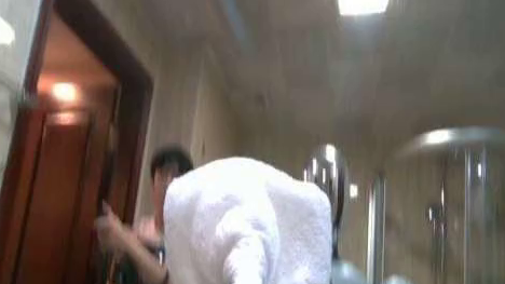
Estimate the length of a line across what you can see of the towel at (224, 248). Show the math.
True size ≈ 10.3 cm
Edges: (165, 248), (330, 248)
Size in pixels = 330 - 165 = 165 px
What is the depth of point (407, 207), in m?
2.237
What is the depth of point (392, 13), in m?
1.688
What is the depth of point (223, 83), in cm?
236.4
